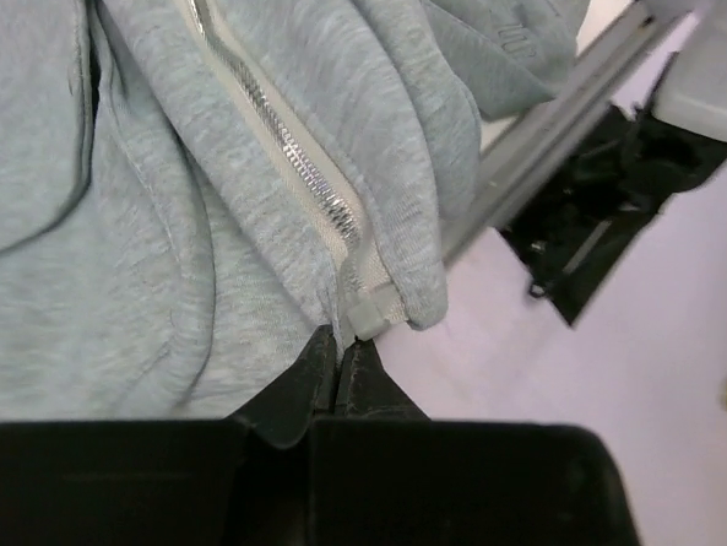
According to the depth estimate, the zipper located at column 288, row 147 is 21.3 centimetres from the camera.
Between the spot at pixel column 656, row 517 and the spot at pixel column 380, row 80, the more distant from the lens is the spot at pixel column 656, row 517.
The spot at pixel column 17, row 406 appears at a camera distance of 27.3 centimetres.
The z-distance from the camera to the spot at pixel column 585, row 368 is 43.8 centimetres.
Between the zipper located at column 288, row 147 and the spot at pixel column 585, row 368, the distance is 35.7 centimetres.
